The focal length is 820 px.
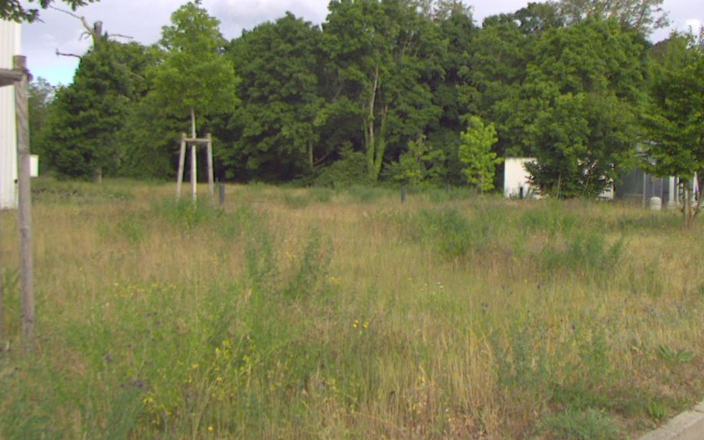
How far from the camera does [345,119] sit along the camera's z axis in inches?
3125

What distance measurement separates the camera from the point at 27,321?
22.9 feet

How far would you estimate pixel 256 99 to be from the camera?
78310mm

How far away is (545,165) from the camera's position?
37.9 meters

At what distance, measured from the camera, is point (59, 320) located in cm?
725

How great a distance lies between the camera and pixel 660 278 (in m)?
10.3

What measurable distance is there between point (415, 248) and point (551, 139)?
2517 cm

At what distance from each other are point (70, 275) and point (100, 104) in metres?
53.7

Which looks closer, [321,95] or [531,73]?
[531,73]

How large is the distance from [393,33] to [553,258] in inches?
2460

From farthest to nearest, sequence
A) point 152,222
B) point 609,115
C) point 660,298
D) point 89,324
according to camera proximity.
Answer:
point 609,115
point 152,222
point 660,298
point 89,324

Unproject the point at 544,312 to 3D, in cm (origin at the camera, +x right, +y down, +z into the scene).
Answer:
(192, 88, 813)

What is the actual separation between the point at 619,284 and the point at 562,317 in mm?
2880

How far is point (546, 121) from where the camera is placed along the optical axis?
121 ft

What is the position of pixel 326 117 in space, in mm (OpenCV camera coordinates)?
(-2312, -9287, 75747)

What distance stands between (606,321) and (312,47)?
6780cm

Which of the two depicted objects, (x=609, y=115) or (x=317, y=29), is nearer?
(x=609, y=115)

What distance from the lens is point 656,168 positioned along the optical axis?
701 inches

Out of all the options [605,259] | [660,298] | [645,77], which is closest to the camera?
[660,298]

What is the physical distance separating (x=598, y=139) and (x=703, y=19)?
20137mm

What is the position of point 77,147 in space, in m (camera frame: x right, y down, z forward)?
(-20.14, -5.19, 60.22)

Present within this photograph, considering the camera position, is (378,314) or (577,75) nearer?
(378,314)

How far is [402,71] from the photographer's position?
72522 mm
